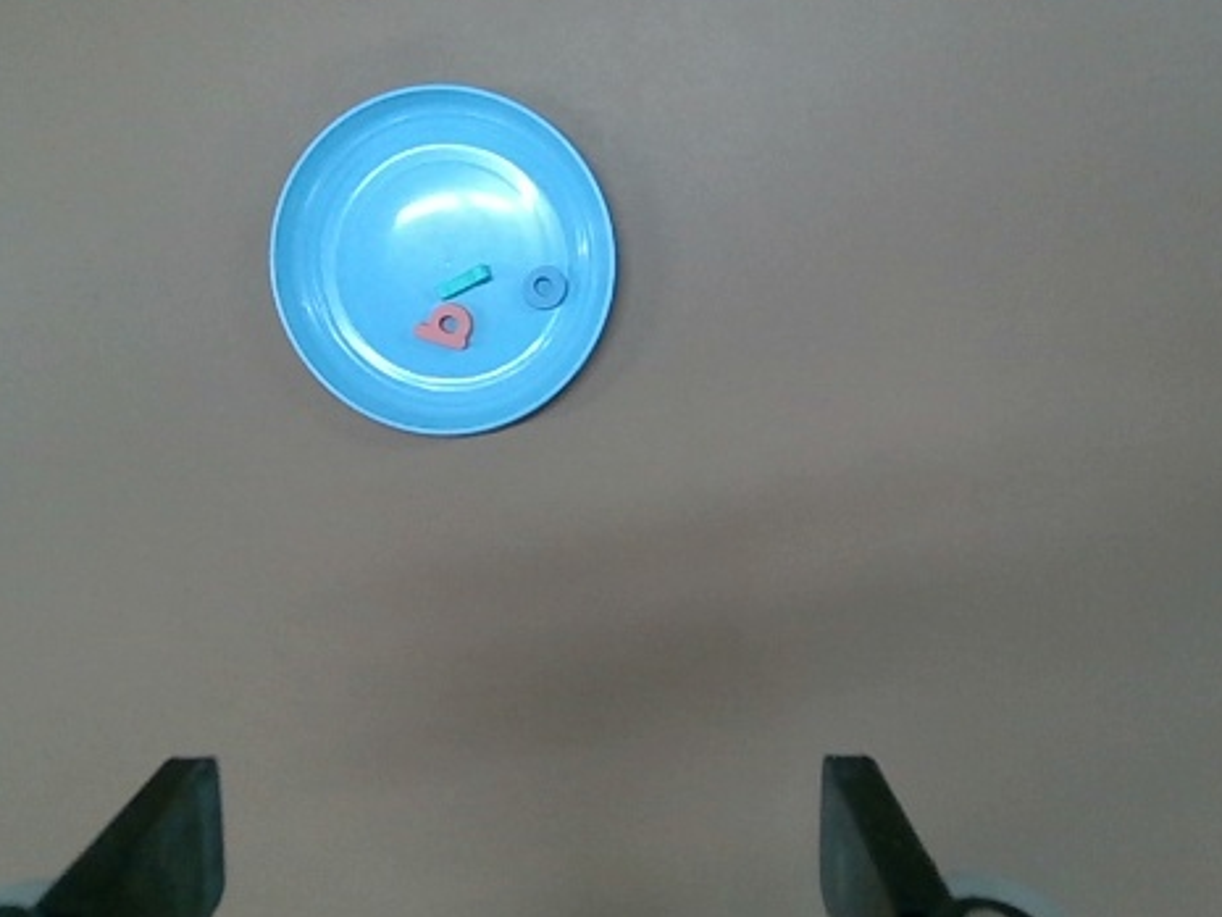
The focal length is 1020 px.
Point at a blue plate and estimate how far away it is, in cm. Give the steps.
Pixel: (442, 182)
Endpoints: (442, 85), (442, 434)
Size in pixels = 434 − 85 = 349 px
Actual size ≈ 20.0 cm
Distance from the camera = focal length × actual size / size in pixels = 1020 × 20.0 / 349 = 58.5 cm
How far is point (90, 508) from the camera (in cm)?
63.1
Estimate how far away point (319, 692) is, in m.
0.638
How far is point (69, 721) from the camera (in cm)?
64.9
